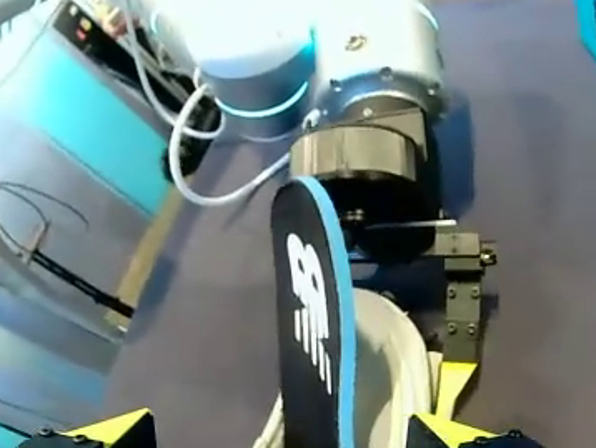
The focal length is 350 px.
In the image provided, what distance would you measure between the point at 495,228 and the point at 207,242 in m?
0.344

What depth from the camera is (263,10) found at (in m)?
0.254

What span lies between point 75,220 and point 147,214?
0.575 metres

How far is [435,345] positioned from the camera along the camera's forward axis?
0.221 metres

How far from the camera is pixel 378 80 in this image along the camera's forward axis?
0.675ft

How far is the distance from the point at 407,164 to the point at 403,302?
140 mm

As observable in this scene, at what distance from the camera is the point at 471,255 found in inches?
6.81

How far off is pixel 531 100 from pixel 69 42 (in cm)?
278.0

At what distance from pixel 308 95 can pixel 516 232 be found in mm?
232

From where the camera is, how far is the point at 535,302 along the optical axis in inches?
7.93

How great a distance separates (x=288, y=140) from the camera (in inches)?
19.47

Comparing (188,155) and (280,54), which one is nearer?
(280,54)

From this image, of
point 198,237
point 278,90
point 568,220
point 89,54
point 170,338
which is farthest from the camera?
point 89,54

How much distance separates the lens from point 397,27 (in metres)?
0.205

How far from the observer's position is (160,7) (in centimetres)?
37.0

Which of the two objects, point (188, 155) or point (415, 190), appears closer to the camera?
point (415, 190)

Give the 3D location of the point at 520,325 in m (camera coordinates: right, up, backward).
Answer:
(0.154, -0.062, -0.198)

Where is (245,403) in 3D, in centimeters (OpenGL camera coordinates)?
(-4.6, -15.6, -27.5)

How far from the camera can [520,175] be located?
0.268 metres

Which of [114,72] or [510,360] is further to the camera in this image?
[114,72]

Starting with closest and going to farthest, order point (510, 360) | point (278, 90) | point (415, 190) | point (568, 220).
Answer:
point (415, 190) → point (510, 360) → point (568, 220) → point (278, 90)

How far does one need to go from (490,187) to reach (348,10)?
0.186 metres

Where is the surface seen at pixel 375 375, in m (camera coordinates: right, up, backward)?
(0.039, -0.074, -0.159)
